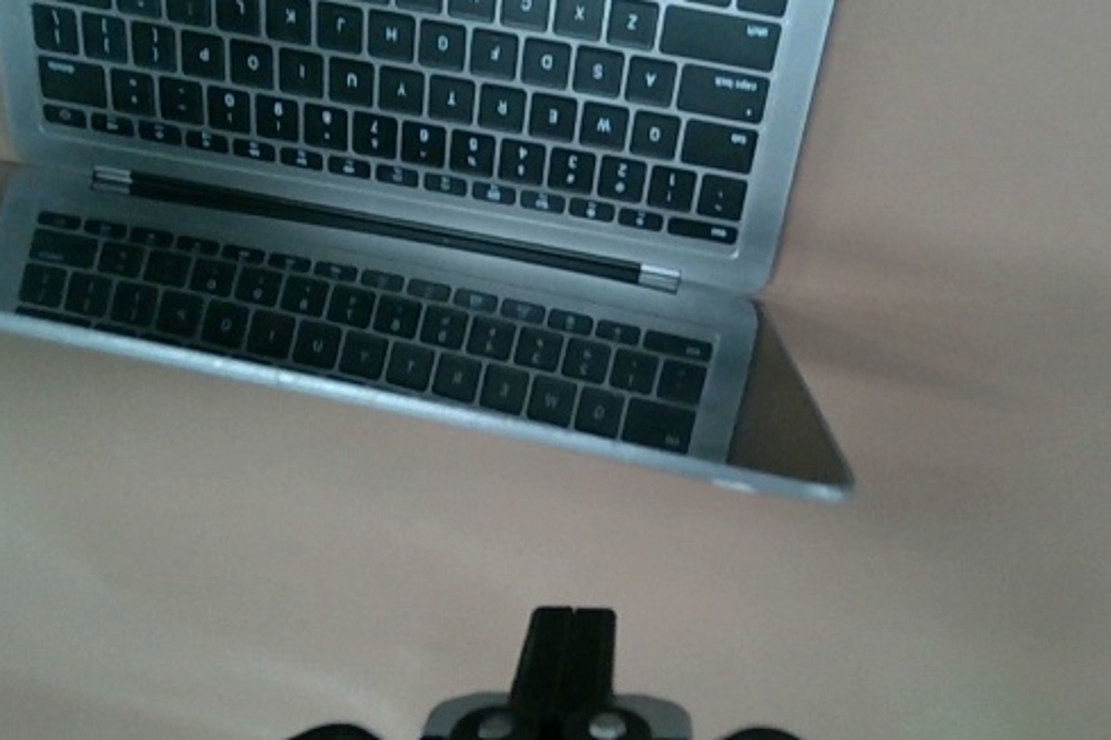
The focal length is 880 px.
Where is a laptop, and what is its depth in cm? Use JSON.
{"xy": [410, 94], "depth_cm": 32.2}
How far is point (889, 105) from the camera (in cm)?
31.7
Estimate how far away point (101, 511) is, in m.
0.419
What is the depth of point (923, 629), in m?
0.406
